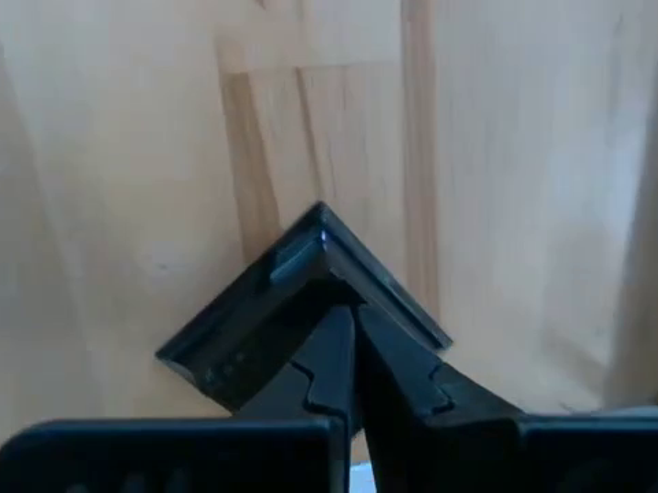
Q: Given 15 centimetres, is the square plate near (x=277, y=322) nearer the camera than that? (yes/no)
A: Yes
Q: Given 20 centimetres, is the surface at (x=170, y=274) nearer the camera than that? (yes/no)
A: Yes
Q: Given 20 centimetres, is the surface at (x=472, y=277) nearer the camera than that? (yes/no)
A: Yes
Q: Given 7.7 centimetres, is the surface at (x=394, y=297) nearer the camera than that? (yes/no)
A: No
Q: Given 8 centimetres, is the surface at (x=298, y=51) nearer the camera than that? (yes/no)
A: No
